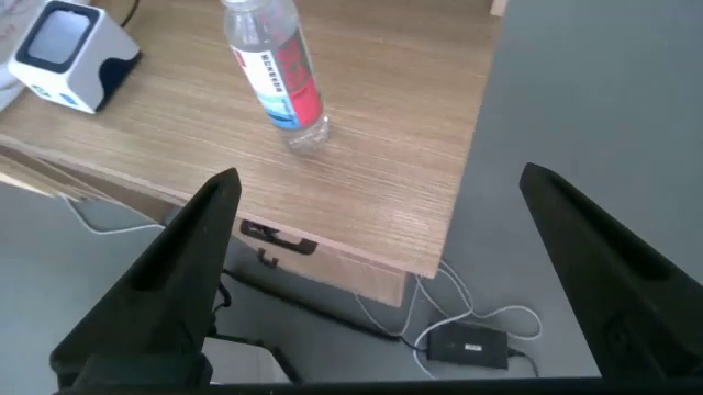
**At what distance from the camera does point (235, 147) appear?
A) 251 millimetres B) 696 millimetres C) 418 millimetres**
C)

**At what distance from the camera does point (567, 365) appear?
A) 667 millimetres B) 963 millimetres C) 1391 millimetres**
B)

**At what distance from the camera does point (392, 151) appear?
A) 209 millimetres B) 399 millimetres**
B)

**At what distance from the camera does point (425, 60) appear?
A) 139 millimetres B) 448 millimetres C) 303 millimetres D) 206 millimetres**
B)

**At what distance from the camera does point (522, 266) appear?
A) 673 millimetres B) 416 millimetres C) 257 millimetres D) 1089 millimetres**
D)

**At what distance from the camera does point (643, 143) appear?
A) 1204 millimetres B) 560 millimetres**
A)

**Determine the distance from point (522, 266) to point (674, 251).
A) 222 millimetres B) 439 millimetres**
B)

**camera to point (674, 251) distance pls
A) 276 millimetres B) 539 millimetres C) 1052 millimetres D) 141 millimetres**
C)

